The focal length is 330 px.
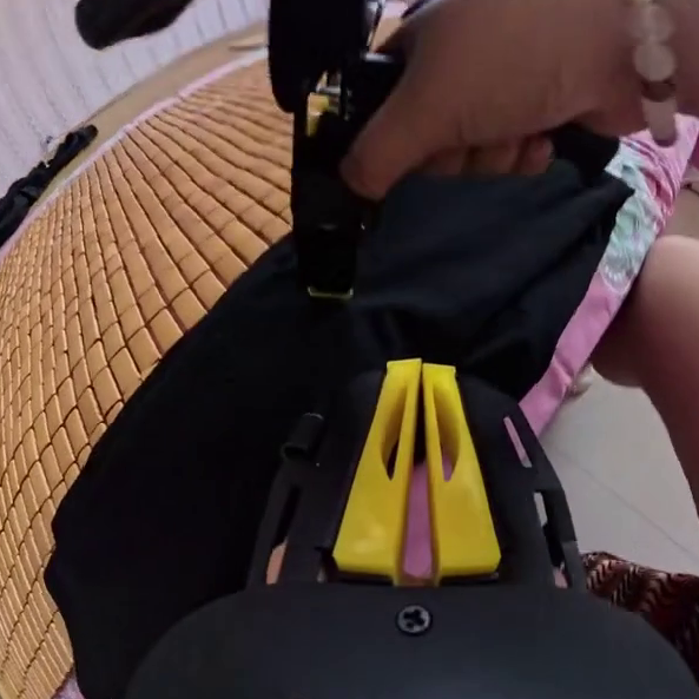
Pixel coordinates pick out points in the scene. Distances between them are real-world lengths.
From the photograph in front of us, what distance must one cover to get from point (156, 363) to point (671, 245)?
510mm

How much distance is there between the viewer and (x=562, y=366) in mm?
217

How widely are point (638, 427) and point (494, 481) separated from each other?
932 mm

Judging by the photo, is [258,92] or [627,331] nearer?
[627,331]

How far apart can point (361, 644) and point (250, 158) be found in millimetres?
496

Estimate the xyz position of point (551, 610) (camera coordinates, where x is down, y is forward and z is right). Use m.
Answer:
(0.045, 0.038, 0.032)

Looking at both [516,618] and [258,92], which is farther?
[258,92]

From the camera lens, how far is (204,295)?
29.4 centimetres

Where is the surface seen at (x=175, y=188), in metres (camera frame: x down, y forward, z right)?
(-0.228, 0.425, -0.263)

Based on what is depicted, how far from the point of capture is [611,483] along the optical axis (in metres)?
0.594

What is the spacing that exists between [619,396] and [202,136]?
1135 mm

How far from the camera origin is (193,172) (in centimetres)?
43.3

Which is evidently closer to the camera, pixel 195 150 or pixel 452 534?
pixel 452 534

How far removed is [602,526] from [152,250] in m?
0.994

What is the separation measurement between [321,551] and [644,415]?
99.4 cm

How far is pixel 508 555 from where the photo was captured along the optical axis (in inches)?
2.16

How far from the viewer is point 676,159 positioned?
0.939ft

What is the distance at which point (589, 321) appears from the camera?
0.226 m

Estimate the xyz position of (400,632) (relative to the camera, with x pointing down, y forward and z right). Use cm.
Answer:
(4.6, 4.2, 0.6)

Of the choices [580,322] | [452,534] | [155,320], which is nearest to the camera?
[452,534]

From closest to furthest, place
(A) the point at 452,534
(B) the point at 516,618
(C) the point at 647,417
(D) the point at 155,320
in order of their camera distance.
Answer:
(B) the point at 516,618 < (A) the point at 452,534 < (D) the point at 155,320 < (C) the point at 647,417

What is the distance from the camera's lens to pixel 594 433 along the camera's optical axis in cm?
66.6

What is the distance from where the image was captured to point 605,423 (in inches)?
26.32
